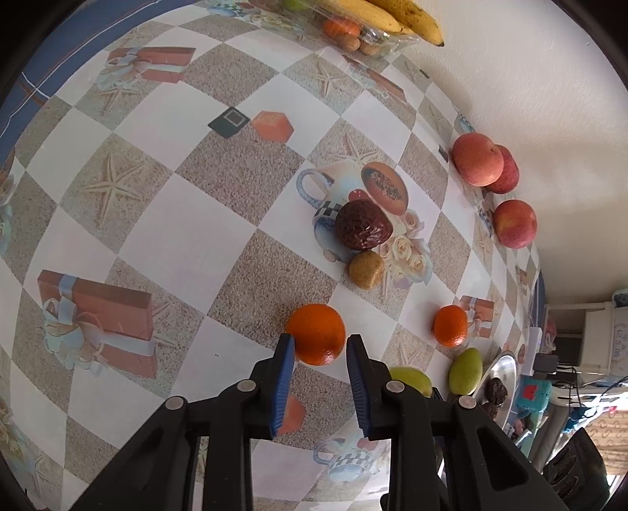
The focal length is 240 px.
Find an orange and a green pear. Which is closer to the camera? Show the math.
Orange: pixel (317, 329), depth ≈ 12.3 cm
Green pear: pixel (465, 371), depth ≈ 20.0 cm
Comparison: 12.3 < 20.0
Answer: orange
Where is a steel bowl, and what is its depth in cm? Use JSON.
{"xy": [502, 368], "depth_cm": 27.3}
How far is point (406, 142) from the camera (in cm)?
20.2
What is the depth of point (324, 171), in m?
0.162
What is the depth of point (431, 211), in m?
0.210
